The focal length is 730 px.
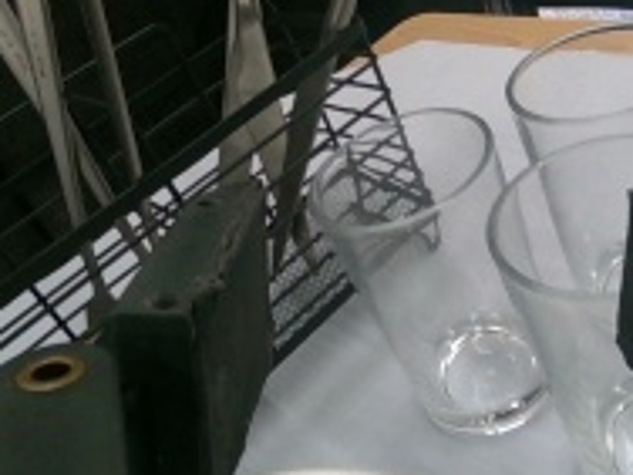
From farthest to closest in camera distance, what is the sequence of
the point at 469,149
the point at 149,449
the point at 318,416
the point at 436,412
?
the point at 318,416
the point at 436,412
the point at 469,149
the point at 149,449

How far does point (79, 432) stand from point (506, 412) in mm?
227

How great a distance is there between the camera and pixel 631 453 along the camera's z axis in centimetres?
20.0

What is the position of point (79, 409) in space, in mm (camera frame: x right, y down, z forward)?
(-20, 15, 66)

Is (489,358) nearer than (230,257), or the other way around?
(230,257)

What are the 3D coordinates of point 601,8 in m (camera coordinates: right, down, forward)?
(0.578, -0.465, 1.415)

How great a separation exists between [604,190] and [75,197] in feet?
0.665

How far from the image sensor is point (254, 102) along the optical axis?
270mm

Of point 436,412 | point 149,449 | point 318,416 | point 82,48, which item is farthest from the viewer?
point 82,48

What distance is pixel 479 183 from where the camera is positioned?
8.29 inches

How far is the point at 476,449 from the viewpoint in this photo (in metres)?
0.271

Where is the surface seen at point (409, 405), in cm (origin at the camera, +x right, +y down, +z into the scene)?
(3.8, 6.8, 30.0)

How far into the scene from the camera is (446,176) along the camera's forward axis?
0.261m

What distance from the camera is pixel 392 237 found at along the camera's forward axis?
211 millimetres

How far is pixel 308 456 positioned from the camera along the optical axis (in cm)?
30.4

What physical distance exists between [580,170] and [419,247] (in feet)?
0.177

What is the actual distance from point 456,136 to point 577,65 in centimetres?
5.5

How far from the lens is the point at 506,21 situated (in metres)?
0.572

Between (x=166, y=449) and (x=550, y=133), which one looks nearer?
(x=166, y=449)

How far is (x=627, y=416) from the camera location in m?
0.190

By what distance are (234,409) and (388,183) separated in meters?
0.187

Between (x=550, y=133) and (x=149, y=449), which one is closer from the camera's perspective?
(x=149, y=449)

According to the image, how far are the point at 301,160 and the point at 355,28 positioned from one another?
6.4 cm
